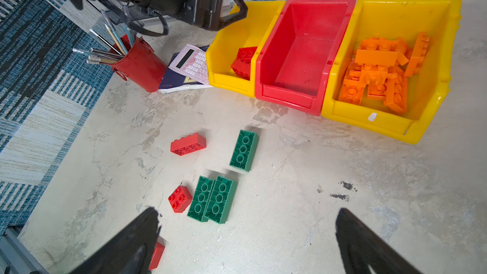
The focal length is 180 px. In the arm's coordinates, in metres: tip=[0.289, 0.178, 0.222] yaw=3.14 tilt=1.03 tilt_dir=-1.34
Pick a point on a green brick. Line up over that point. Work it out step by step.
Green brick: pixel (245, 149)
Spot straight below the gripper: (296, 227)
Offset right in the picture ≈ -0.071 m
Offset up in the picture ≈ 0.116 m
Picture right, in the arm's axes = (cos(yaw), sin(yaw)) = (cos(3.14), sin(3.14)) = (-1.000, 0.002)
Picture up, in the arm's axes = (-sin(yaw), cos(yaw)) = (-0.002, -1.000)
Move = offset right · picture right + offset up · picture up = -0.071 · (-1.000, 0.002) + 0.116 · (-0.002, -1.000) = (0.071, -0.116) m
New position = tip + move = (0.289, 0.178) + (0.071, -0.116) = (0.360, 0.062) m
Length of the move = √(0.071² + (-0.116)²) = 0.136 m
Already lined up (within 0.02 m)? 0.136 ≥ 0.02, so no
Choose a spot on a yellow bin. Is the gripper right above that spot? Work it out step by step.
Yellow bin: pixel (390, 18)
Spot straight below the gripper: (296, 227)
Offset right in the picture ≈ 0.189 m
Offset up in the picture ≈ 0.259 m
Picture right, in the arm's axes = (cos(yaw), sin(yaw)) = (cos(3.14), sin(3.14)) = (-1.000, 0.002)
Picture up, in the arm's axes = (-sin(yaw), cos(yaw)) = (-0.002, -1.000)
Move = offset right · picture right + offset up · picture up = 0.189 · (-1.000, 0.002) + 0.259 · (-0.002, -1.000) = (-0.190, -0.259) m
New position = tip + move = (0.289, 0.178) + (-0.190, -0.259) = (0.099, -0.081) m
Length of the move = √((-0.190)² + (-0.259)²) = 0.321 m
Lined up (within 0.02 m)? 0.321 ≥ 0.02, so no
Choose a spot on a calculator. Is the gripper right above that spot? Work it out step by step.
Calculator: pixel (189, 62)
Spot straight below the gripper: (296, 227)
Offset right in the picture ≈ -0.213 m
Offset up in the picture ≈ 0.346 m
Picture right, in the arm's axes = (cos(yaw), sin(yaw)) = (cos(3.14), sin(3.14)) = (-1.000, 0.002)
Picture up, in the arm's axes = (-sin(yaw), cos(yaw)) = (-0.002, -1.000)
Move = offset right · picture right + offset up · picture up = -0.213 · (-1.000, 0.002) + 0.346 · (-0.002, -1.000) = (0.212, -0.346) m
New position = tip + move = (0.289, 0.178) + (0.212, -0.346) = (0.501, -0.168) m
Length of the move = √(0.212² + (-0.346)²) = 0.406 m
Lined up (within 0.02 m)? 0.406 ≥ 0.02, so no
